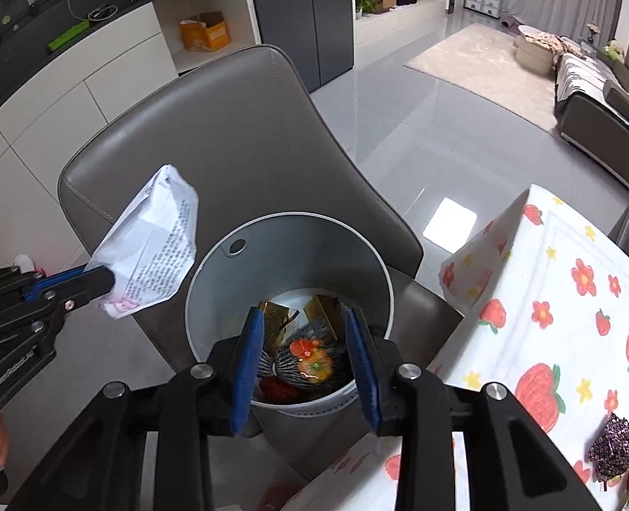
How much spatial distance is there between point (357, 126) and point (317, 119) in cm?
127.1

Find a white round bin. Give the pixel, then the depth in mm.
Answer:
[305,250], 427 mm

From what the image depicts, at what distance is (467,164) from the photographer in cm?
137.2

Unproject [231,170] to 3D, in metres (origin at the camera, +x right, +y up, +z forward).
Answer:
(-0.116, 0.119, 0.392)

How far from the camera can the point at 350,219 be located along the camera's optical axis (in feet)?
1.761

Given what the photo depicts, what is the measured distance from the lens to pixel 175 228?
0.165 metres

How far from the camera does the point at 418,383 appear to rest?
7.4cm

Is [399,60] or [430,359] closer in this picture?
[430,359]

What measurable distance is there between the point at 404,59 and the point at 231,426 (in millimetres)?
2704

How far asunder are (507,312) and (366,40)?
2732 mm

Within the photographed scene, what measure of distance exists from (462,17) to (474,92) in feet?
9.369

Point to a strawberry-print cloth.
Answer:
(569,342)

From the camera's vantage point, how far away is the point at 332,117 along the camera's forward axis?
1.630 meters

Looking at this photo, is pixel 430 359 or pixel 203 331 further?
pixel 430 359

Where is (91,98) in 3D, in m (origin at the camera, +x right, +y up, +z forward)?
(-0.982, 0.684, 0.888)

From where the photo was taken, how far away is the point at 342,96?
1.742 metres

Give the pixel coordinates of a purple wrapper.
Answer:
(619,447)

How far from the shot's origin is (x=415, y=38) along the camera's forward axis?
2313 millimetres

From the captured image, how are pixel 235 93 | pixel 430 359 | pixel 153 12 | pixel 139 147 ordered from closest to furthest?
pixel 139 147 → pixel 235 93 → pixel 430 359 → pixel 153 12

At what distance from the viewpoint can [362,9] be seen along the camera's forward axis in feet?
6.556
